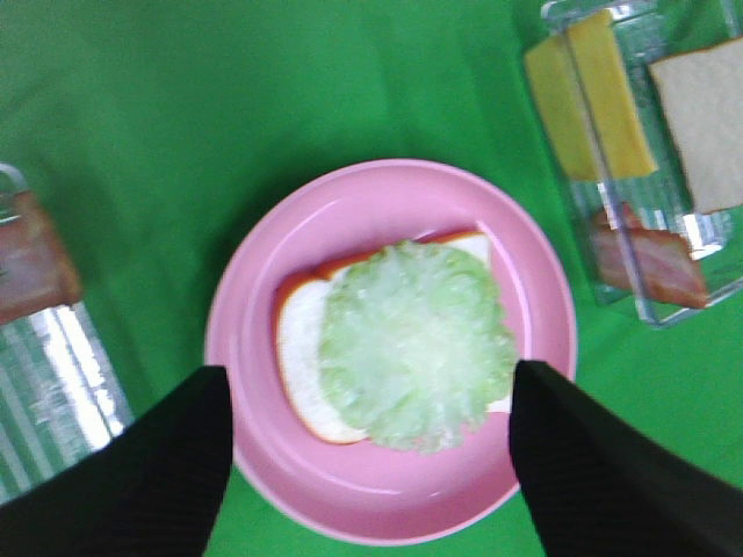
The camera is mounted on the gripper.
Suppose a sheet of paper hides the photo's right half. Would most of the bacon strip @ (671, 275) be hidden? yes
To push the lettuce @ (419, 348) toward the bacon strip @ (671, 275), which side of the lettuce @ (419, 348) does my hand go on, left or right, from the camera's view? left
